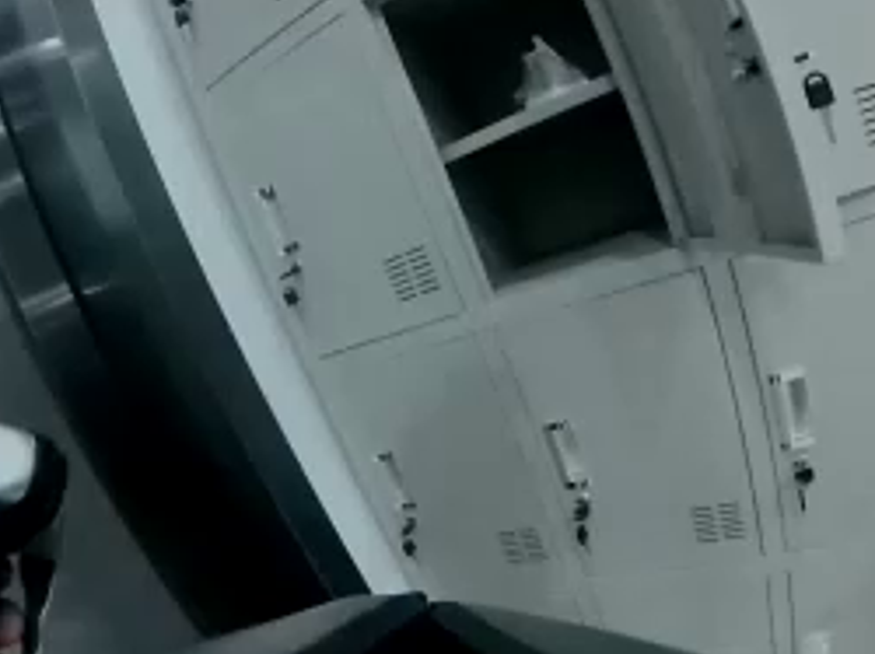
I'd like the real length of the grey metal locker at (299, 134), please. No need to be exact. 426 millimetres.
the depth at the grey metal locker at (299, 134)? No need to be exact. 700 millimetres.
